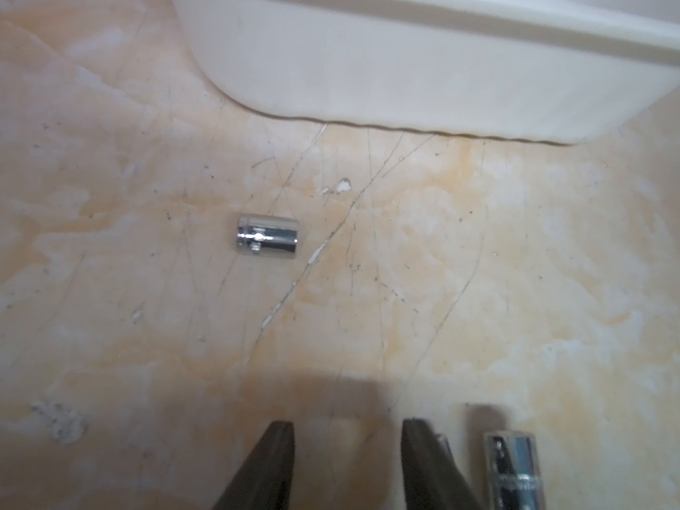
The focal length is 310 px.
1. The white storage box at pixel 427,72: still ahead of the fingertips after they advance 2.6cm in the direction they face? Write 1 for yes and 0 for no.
1
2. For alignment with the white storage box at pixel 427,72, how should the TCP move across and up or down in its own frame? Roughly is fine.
Go 3cm to the right and 9cm up.
